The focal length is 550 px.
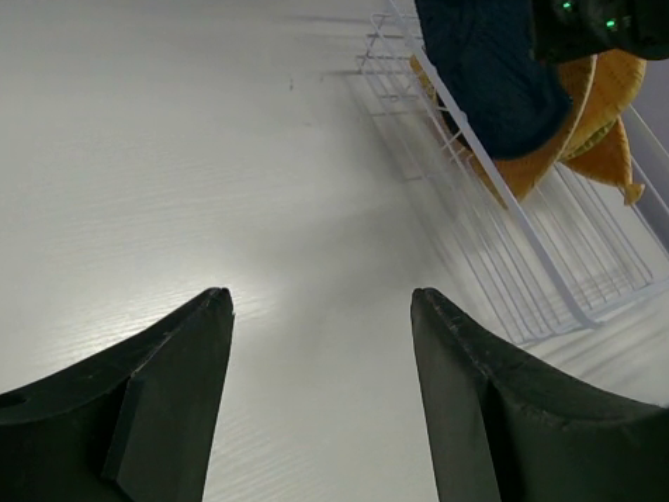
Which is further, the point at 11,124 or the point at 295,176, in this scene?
the point at 295,176

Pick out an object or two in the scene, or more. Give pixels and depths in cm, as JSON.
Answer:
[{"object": "dark blue dish", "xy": [492, 61], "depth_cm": 50.1}]

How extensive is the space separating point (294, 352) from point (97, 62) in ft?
1.040

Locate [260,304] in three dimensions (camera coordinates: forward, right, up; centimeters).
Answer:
(44.5, -5.9, -4.3)

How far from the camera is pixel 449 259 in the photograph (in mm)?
560

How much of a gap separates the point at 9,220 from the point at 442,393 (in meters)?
0.384

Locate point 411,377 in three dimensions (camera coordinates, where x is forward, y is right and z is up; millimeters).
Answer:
(472, 66, -108)

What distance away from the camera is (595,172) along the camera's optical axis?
0.641 meters

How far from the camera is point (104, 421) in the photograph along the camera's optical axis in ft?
0.235

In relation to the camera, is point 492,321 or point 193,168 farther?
point 492,321

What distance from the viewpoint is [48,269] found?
0.388 metres

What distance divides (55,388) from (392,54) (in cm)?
68.7

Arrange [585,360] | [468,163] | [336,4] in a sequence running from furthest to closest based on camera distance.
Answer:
1. [336,4]
2. [468,163]
3. [585,360]

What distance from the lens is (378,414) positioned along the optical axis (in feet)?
1.449

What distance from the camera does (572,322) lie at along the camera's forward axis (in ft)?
1.943

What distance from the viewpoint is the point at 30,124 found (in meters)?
0.437

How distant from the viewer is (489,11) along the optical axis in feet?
1.622

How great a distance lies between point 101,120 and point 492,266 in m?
0.406
